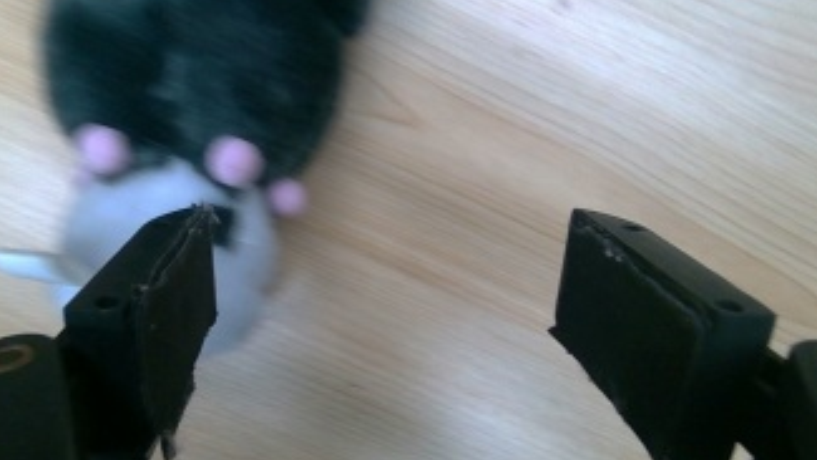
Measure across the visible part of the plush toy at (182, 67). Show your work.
Physical size: about 6.6 cm
Edge pixels: (46, 67), (340, 67)
Apparent size = 340 - 46 = 294 px
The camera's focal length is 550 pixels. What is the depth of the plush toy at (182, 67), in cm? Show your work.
Distance = focal length * physical size / apparent size = 550 * 6.6 / 294 = 12.3 cm
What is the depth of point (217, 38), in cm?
11.4
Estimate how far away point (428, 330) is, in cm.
16.7
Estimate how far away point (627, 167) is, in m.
0.160
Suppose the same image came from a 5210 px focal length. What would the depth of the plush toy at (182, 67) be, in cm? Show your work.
Distance = focal length * physical size / apparent size = 5210 * 6.6 / 294 = 117.0 cm
